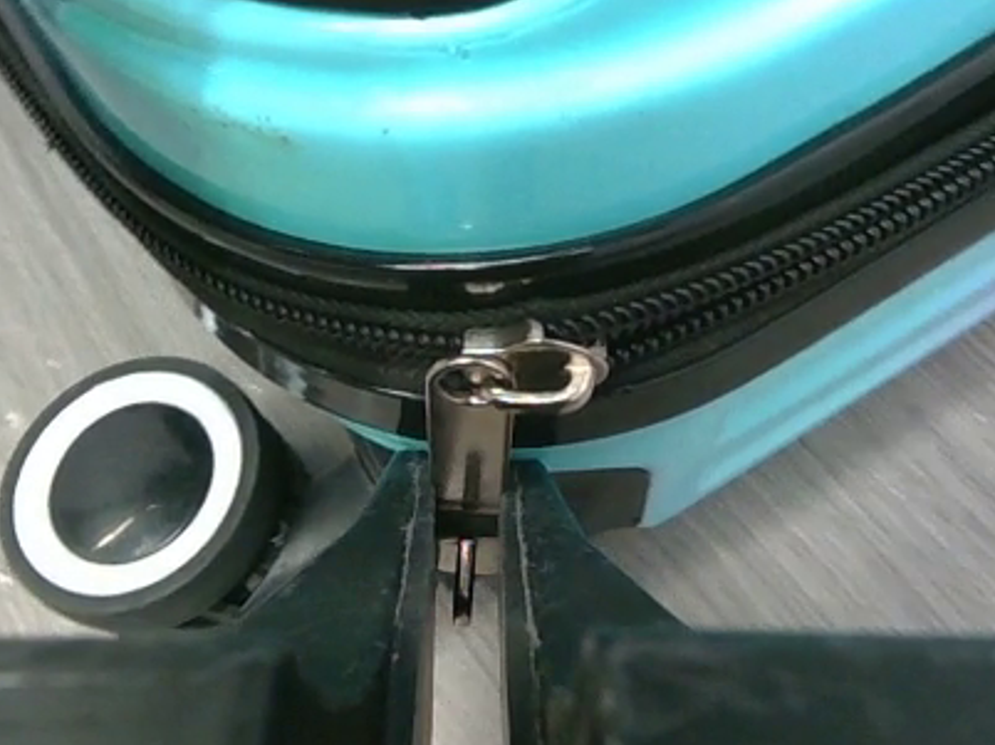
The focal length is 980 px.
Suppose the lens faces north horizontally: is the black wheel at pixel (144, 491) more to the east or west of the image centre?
west
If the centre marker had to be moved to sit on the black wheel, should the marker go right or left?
left
